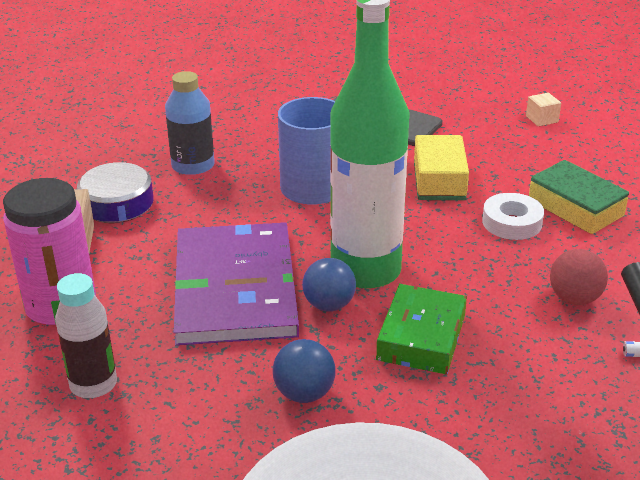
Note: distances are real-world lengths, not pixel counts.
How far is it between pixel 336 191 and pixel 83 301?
0.276 metres

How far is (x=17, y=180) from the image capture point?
1208 mm

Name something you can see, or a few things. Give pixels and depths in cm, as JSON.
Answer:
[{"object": "book", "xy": [234, 284], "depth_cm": 101.1}, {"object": "mug", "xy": [305, 149], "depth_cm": 111.8}]

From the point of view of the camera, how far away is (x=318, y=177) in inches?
44.87

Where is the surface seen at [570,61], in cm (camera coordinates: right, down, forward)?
(37.3, -26.6, 147.2)

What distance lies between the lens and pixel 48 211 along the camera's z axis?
909 millimetres

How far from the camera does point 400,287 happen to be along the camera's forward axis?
98.8 cm

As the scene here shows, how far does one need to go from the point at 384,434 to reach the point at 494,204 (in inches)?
15.05

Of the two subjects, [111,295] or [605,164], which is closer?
[111,295]

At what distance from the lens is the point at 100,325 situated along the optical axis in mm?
866

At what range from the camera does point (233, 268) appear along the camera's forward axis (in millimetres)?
1033

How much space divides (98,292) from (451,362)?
37.2 cm

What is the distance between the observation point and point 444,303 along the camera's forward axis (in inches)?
38.08

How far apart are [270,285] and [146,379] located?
0.540ft

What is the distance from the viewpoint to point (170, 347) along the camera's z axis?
957mm

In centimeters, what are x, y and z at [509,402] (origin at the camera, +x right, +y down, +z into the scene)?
(17.1, 14.7, 89.4)

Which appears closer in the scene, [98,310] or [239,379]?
[98,310]
